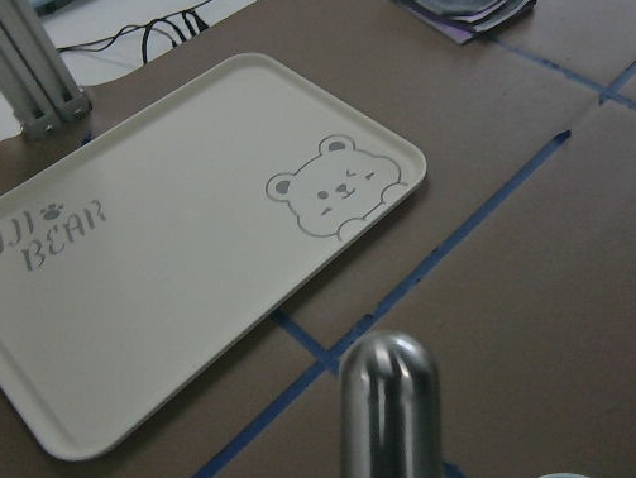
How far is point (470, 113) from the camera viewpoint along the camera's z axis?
22.29 inches

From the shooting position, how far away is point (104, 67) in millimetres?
829

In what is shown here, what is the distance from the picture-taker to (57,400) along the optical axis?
0.436 metres

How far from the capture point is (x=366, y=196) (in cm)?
51.6

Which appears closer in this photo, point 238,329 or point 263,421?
point 263,421

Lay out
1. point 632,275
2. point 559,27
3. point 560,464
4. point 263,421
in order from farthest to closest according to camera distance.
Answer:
point 559,27 → point 632,275 → point 263,421 → point 560,464

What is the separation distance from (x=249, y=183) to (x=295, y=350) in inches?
6.76

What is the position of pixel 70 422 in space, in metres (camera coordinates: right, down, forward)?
(-0.173, 0.129, 0.425)

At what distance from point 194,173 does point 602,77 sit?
0.416 metres

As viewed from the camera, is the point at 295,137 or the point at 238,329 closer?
the point at 238,329

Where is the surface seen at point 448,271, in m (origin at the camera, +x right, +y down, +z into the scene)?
(0.104, 0.026, 0.466)

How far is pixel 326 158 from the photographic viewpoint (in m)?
0.547

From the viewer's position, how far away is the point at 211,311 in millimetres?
465

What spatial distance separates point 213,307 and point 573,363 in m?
0.271

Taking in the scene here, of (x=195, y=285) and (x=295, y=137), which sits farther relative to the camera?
(x=295, y=137)

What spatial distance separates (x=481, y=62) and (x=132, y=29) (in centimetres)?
53.3

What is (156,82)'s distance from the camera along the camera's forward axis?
2.097ft

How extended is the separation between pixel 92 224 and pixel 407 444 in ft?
1.516

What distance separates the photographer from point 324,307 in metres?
0.458

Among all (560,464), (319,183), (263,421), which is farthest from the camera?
(319,183)

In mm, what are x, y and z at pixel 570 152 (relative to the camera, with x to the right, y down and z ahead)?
(231, -79, 525)

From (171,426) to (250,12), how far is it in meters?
0.490

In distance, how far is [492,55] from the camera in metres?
0.613
